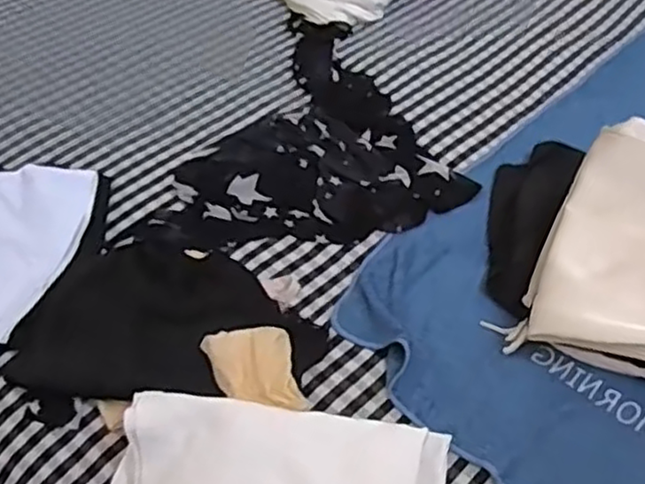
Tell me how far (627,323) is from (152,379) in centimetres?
48.9

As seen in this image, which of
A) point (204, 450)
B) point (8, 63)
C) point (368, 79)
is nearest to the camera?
point (204, 450)

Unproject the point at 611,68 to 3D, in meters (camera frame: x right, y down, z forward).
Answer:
(0.458, -0.275, 1.068)

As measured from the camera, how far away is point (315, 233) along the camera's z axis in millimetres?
890

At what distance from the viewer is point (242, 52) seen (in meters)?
1.220

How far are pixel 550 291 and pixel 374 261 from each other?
0.751 ft

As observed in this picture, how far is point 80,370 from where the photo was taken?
30.17 inches

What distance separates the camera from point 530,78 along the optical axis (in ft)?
3.515

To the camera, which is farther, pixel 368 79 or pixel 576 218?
pixel 368 79

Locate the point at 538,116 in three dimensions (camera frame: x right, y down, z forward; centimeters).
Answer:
(32.1, -18.6, 101.2)

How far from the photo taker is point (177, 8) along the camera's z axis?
1.357 metres

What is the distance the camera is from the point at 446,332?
2.506 ft

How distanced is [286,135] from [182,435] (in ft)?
1.537

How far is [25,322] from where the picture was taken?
82.0cm

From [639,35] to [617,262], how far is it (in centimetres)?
59.5

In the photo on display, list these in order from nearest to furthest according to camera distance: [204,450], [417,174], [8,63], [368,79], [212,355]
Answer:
[204,450] < [212,355] < [417,174] < [368,79] < [8,63]

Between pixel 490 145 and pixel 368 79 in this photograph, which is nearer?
pixel 490 145

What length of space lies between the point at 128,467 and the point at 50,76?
2.622 ft

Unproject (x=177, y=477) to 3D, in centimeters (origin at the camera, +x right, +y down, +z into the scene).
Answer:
(-12.7, 21.1, 63.0)

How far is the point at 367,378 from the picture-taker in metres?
0.738

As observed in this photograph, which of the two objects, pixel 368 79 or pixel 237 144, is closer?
pixel 237 144

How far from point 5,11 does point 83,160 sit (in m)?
0.502

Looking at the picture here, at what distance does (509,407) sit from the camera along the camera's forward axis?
27.13 inches
